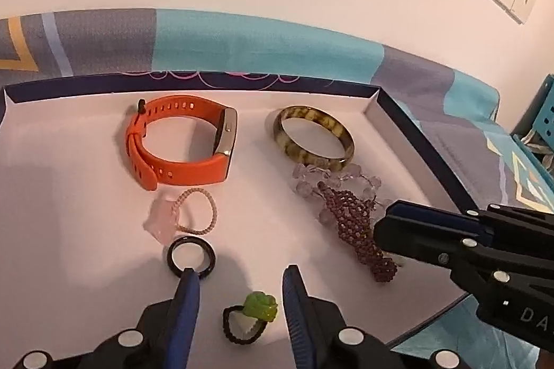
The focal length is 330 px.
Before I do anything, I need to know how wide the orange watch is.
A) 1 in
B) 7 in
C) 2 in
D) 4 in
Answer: C
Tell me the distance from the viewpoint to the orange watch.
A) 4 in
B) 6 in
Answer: B
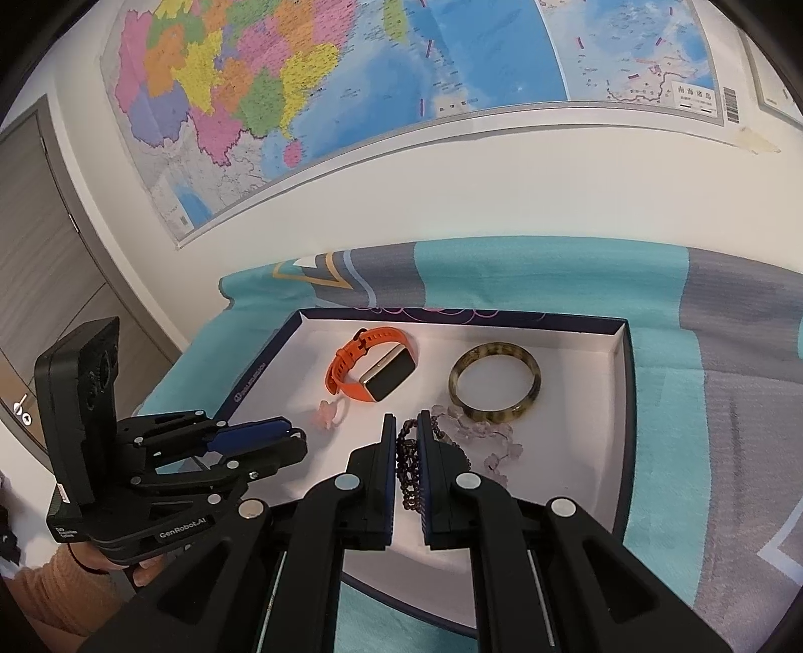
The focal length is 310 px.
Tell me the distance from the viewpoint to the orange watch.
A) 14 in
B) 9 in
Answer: B
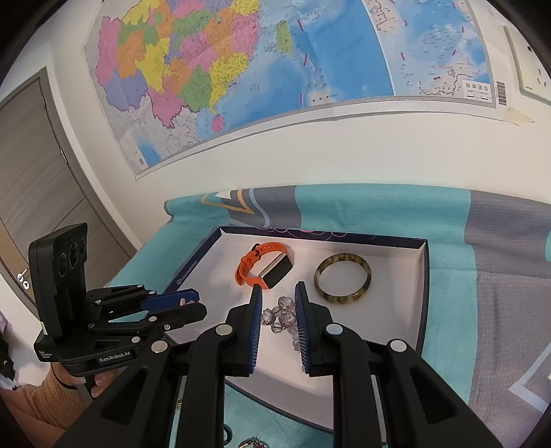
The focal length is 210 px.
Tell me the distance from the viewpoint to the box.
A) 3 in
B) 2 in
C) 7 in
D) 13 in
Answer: C
